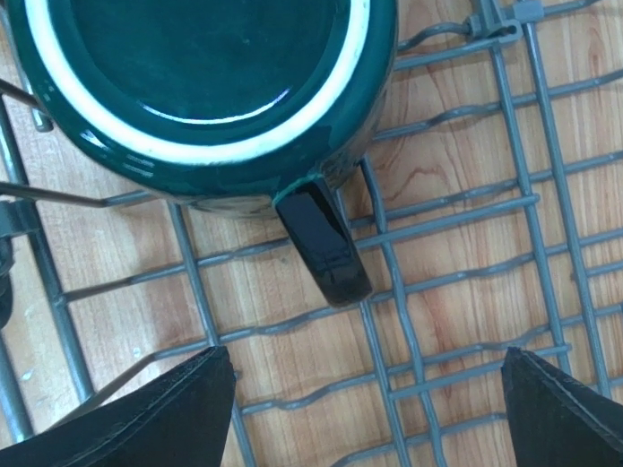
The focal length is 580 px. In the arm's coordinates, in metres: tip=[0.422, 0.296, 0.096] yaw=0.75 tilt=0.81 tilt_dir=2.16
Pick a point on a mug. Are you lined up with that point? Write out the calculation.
Mug: at (207, 79)
Spot straight below the gripper: (338, 327)
Error right in the image ≈ -0.036 m
Error up in the image ≈ 0.065 m
Image right, in the arm's axes = (cos(yaw), sin(yaw)) = (cos(0.75), sin(0.75)) = (0.732, 0.682)
Image up, in the arm's axes = (-sin(yaw), cos(yaw)) = (-0.682, 0.732)
Move = error right × image right + error up × image up = -0.036 × (0.732, 0.682) + 0.065 × (-0.682, 0.732) = (-0.071, 0.023) m
Target = tip + move = (0.422, 0.296) + (-0.071, 0.023) = (0.351, 0.319) m
Length of the move = √((-0.071)² + 0.023²) = 0.075 m
Lined up (within 0.02 m)? 0.075 ≥ 0.02, so no
